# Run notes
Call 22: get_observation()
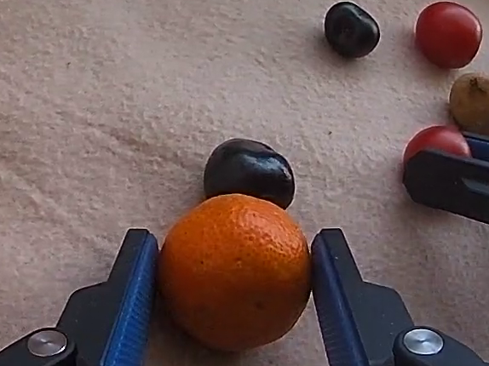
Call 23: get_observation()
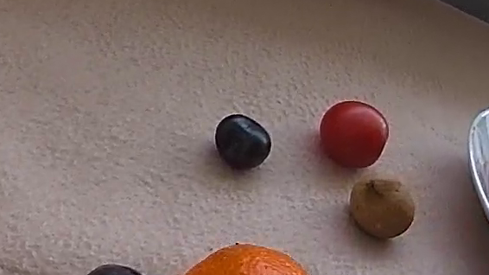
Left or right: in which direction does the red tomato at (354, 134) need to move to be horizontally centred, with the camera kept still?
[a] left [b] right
a

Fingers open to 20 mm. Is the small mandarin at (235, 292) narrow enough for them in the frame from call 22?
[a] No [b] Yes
a

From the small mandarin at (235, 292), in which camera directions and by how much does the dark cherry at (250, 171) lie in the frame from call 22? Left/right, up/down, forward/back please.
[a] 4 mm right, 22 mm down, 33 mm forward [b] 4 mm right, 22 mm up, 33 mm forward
b

